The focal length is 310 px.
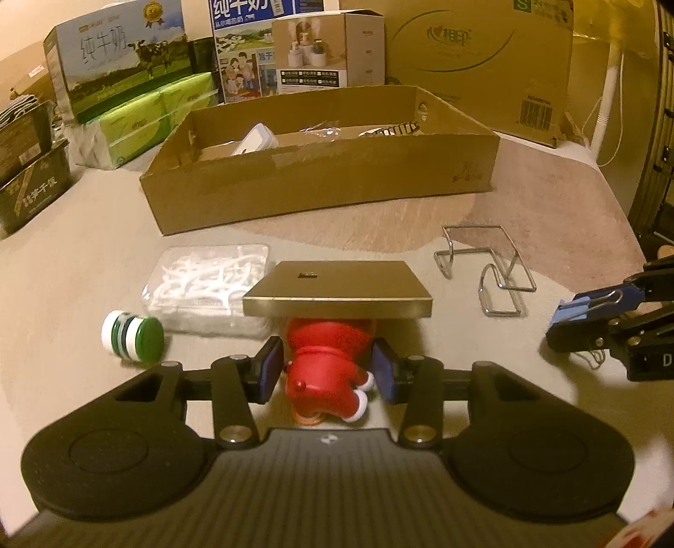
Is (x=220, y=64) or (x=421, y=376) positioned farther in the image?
(x=220, y=64)

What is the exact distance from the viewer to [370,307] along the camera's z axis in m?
0.126

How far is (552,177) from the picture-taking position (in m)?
0.322

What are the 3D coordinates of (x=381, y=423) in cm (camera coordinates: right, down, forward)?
(2.6, 7.8, 14.0)

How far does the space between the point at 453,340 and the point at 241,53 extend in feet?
2.020

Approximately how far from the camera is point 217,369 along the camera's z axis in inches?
3.68

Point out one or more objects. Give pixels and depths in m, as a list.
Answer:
- red figurine (327,375): 0.124 m

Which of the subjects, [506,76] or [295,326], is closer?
[295,326]

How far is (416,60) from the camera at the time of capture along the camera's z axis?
1.376ft

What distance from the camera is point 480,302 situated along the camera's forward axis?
194 millimetres

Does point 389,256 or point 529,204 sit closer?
point 389,256

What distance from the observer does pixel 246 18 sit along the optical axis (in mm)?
437

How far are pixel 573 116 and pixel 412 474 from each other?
1.092m

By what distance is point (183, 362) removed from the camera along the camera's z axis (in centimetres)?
17.1

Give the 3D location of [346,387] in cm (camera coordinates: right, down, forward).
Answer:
(0.8, 5.1, 12.5)

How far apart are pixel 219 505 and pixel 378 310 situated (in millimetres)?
98

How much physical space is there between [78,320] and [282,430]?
0.234m

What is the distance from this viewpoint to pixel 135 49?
379mm
